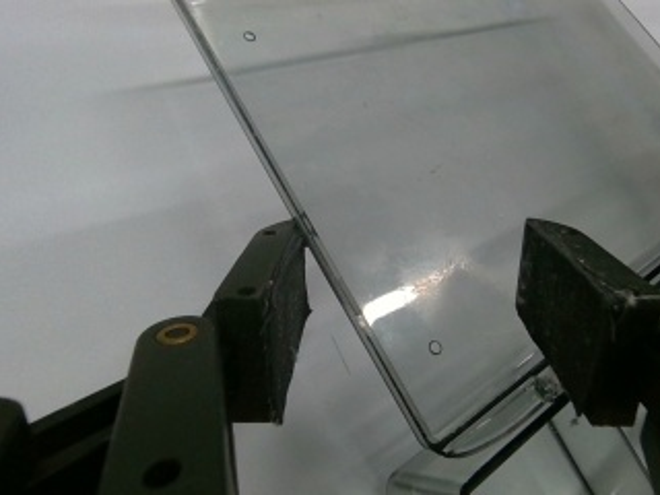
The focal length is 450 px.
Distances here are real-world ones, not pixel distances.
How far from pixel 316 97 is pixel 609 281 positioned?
4.48 inches

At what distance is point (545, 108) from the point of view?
19.6 centimetres

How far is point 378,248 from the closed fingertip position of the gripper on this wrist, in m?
0.03

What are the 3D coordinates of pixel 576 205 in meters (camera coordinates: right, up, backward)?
(0.104, 0.018, -0.181)

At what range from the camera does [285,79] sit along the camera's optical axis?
15.2 centimetres

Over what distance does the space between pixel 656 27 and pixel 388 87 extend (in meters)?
0.21

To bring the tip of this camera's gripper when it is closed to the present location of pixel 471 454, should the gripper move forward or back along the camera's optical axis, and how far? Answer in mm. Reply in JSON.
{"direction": "back", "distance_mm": 34}

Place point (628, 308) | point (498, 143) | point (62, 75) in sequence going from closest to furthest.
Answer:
point (628, 308) < point (62, 75) < point (498, 143)

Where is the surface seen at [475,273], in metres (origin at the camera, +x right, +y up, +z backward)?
(0.049, -0.009, -0.147)

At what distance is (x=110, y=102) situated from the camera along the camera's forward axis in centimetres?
13.3

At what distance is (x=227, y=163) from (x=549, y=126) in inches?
5.64

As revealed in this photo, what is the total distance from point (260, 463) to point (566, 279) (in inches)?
3.31

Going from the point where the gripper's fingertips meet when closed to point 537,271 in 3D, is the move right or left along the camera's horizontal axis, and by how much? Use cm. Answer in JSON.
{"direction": "right", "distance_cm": 2.2}

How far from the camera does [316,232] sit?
12.9 centimetres

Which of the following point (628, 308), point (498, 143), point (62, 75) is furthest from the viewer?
point (498, 143)

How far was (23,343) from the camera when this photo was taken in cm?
10.7

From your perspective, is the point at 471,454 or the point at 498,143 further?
the point at 498,143

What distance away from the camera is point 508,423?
0.08m

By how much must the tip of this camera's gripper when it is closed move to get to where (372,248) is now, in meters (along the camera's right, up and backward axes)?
(-0.007, 0.002, -0.024)

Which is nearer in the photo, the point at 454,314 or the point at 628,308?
the point at 628,308

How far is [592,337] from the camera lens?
68mm

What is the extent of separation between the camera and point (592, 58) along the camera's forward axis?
8.87 inches

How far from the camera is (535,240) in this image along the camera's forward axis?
0.293 feet

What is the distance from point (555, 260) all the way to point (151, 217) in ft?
0.33

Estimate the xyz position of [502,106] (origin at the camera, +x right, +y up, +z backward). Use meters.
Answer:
(0.074, 0.061, -0.186)

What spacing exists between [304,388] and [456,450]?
0.06m

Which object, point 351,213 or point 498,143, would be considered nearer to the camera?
point 351,213
